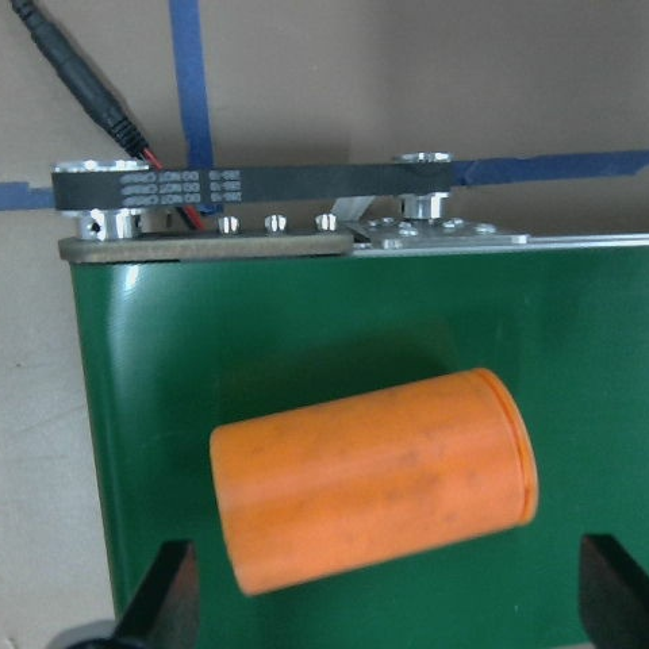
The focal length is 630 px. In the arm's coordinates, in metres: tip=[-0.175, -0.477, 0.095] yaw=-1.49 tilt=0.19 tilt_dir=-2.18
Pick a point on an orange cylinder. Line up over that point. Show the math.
Orange cylinder: pixel (372, 482)
Where the gripper would land: (380, 546)
Offset right in the picture ≈ -0.002 m
Offset up in the picture ≈ 0.017 m
Picture right, in the arm's axes = (cos(yaw), sin(yaw)) = (cos(-1.49), sin(-1.49)) = (0.081, -0.997)
Picture up, in the arm's axes = (-sin(yaw), cos(yaw)) = (0.997, 0.081)
Move = offset right × picture right + offset up × picture up = -0.002 × (0.081, -0.997) + 0.017 × (0.997, 0.081) = (0.017, 0.003) m
New position = tip + move = (-0.175, -0.477) + (0.017, 0.003) = (-0.158, -0.474) m
Length of the move = √(0.017² + 0.003²) = 0.017 m
Lined up to begin with (within 0.02 m)? 0.017 < 0.02, so yes
